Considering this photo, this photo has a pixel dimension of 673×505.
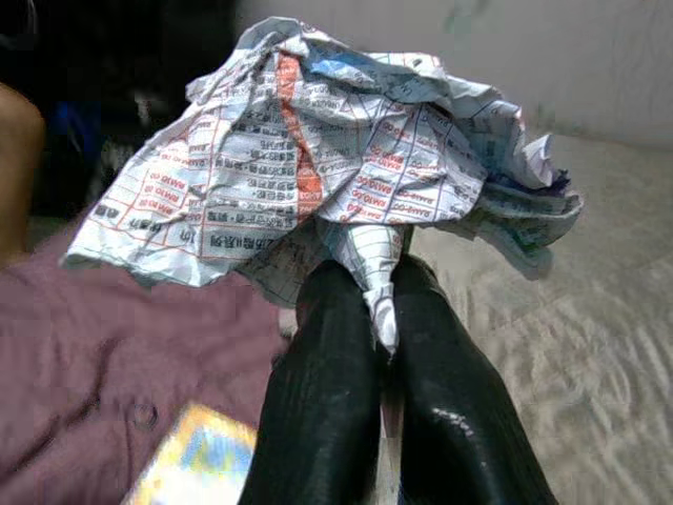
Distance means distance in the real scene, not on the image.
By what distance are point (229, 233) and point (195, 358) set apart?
424 millimetres

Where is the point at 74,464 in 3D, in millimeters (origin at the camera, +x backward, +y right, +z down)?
(-353, -213, 177)

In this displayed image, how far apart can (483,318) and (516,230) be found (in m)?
0.526

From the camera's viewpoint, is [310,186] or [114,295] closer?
[310,186]

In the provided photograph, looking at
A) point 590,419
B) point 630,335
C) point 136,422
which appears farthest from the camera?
point 630,335

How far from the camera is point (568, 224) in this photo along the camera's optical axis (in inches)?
4.32

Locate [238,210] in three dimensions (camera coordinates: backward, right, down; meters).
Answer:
(-0.091, -0.020, -0.008)

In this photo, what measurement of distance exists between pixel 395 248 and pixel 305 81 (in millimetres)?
47

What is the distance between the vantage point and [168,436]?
385mm

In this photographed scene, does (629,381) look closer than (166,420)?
No

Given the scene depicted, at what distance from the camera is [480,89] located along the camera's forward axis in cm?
10.0

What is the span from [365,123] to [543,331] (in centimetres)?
58.4

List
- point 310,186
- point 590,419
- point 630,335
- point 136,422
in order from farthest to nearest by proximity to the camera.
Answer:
point 630,335 → point 590,419 → point 136,422 → point 310,186

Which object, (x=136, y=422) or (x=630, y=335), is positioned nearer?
(x=136, y=422)

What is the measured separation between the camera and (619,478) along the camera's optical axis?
43.4 cm

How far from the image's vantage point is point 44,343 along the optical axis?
46.7 centimetres

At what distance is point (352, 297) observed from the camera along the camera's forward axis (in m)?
0.076

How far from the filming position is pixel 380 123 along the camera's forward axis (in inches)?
4.07

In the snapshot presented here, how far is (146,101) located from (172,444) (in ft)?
3.213

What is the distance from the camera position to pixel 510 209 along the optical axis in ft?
0.358

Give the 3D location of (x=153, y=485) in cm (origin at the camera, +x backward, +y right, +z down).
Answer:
(-35.5, -14.9, 19.6)

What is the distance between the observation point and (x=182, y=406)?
0.409 m

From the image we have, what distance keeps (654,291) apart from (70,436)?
0.809m
